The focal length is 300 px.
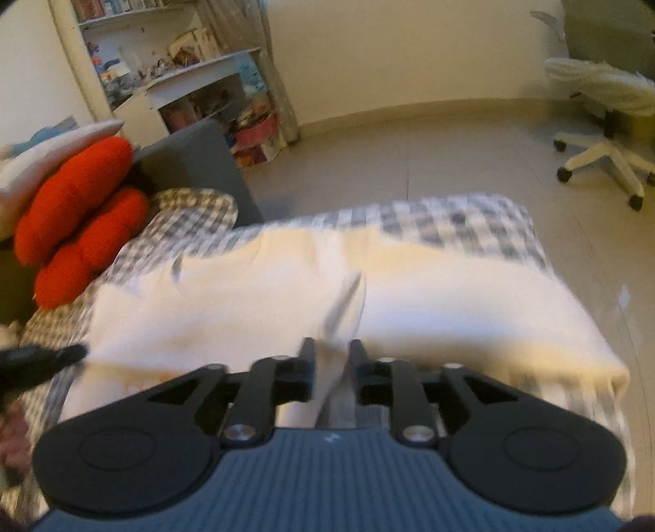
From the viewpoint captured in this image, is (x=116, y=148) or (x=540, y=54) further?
(x=540, y=54)

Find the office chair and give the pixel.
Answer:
(606, 123)

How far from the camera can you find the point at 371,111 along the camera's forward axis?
1.853m

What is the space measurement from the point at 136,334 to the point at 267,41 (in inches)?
80.09

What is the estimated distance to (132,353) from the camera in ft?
0.916

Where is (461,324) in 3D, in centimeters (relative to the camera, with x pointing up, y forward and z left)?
(-3.7, 19.5, -9.2)

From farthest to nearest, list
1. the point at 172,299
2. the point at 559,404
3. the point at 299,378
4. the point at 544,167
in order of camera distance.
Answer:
the point at 544,167
the point at 172,299
the point at 559,404
the point at 299,378

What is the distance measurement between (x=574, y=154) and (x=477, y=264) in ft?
4.686

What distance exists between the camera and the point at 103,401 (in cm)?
23.8

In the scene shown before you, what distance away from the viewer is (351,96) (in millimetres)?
1816

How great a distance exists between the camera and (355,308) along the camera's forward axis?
0.231 meters

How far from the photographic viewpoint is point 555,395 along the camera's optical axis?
141 mm

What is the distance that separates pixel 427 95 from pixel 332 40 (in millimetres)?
722

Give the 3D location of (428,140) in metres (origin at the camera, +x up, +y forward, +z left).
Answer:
(0.706, 1.470, -0.530)

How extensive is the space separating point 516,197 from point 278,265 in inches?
39.62

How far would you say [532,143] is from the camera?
3.884 ft

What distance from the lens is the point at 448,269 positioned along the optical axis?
24.0cm

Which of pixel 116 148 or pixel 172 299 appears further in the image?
pixel 116 148

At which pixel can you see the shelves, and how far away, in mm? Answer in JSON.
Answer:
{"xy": [176, 74], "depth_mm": 962}
